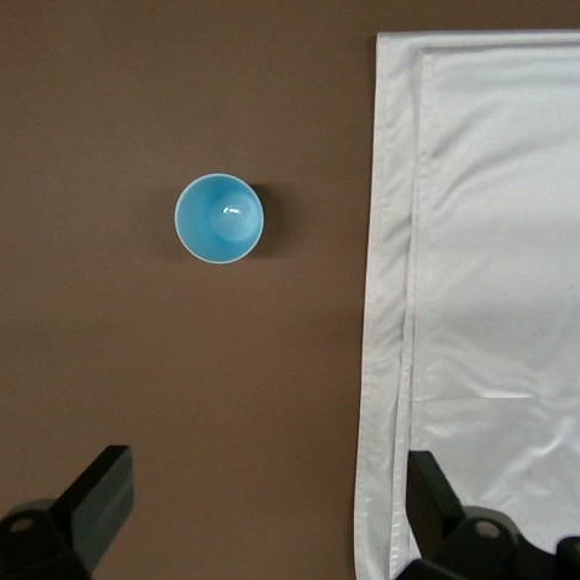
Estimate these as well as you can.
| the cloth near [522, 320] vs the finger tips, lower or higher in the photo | Higher. |
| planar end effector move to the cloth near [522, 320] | 24 cm to the right and 1 cm up. |
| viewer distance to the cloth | 49 cm. |
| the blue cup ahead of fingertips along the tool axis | 33 cm. |
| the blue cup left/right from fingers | 7 cm to the left. |
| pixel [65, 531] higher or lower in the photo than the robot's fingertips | Lower. |
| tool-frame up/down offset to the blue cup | 12 cm up. |
